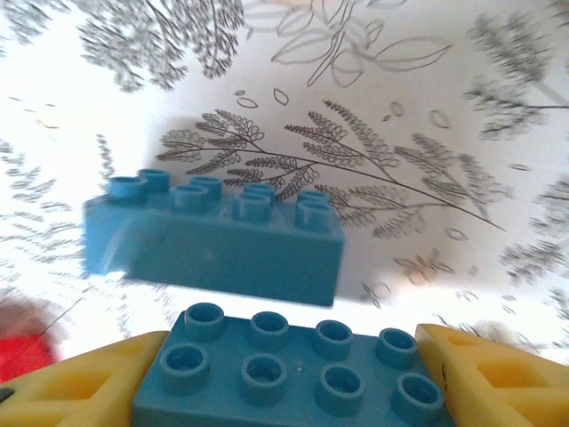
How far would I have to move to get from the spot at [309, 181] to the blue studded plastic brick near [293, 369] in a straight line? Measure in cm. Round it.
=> 6 cm
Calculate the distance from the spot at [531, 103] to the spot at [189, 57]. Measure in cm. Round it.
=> 10 cm
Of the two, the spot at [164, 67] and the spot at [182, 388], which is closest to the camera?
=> the spot at [182, 388]
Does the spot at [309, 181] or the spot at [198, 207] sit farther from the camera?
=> the spot at [309, 181]
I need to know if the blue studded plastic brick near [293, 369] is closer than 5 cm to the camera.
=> no
